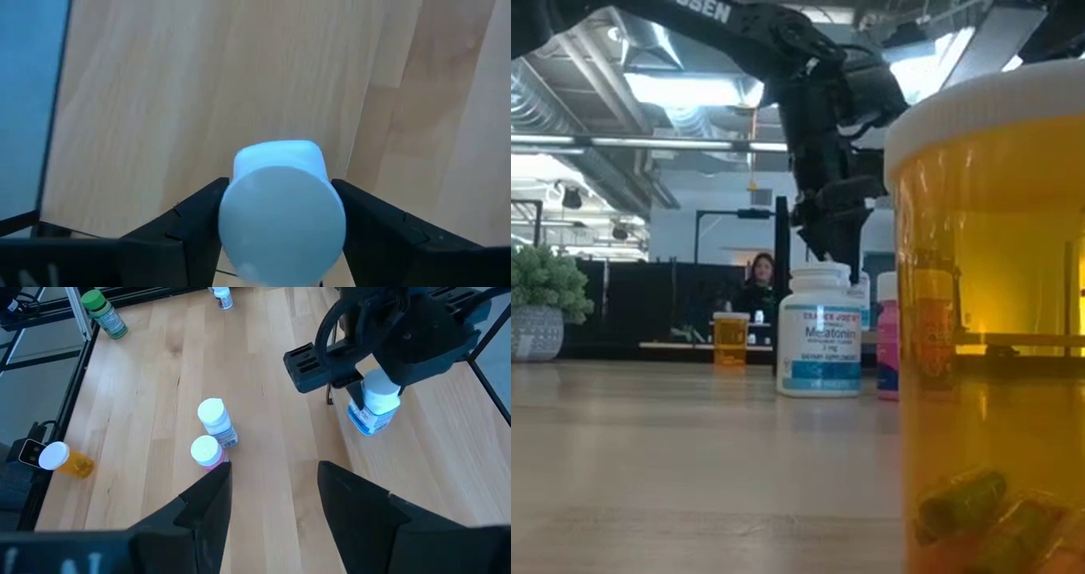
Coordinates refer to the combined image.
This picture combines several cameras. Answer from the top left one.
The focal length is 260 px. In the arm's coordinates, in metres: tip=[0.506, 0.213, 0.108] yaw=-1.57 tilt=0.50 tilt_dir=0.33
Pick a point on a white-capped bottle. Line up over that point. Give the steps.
White-capped bottle: at (281, 209)
Going straight down, the gripper lands at: (281, 190)
Gap right in the picture ≈ 0.003 m
Gap up in the picture ≈ -0.004 m
Picture right, in the arm's axes = (cos(yaw), sin(yaw)) = (cos(-1.57), sin(-1.57)) = (0.001, -1.000)
Picture up, in the arm's axes = (-sin(yaw), cos(yaw)) = (1.000, 0.001)
Move = gap right × picture right + gap up × picture up = 0.003 × (0.001, -1.000) + (-0.004) × (1.000, 0.001) = (-0.004, -0.003) m
Target = tip + move = (0.506, 0.213) + (-0.004, -0.003) = (0.502, 0.210) m
Distance to move = √((-0.004)² + (-0.003)²) = 0.005 m
Lined up before moving (within 0.02 m)? 0.005 < 0.02, so yes
